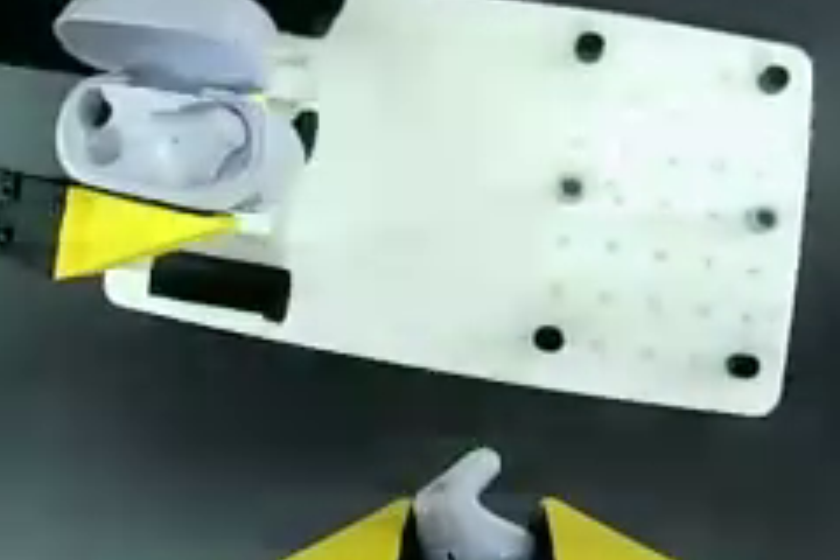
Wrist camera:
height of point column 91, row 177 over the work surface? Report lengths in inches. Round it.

7

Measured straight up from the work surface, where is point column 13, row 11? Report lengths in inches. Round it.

7

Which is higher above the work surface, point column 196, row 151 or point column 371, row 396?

point column 196, row 151

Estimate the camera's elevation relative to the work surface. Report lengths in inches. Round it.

12

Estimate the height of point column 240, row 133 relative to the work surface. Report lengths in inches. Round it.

7

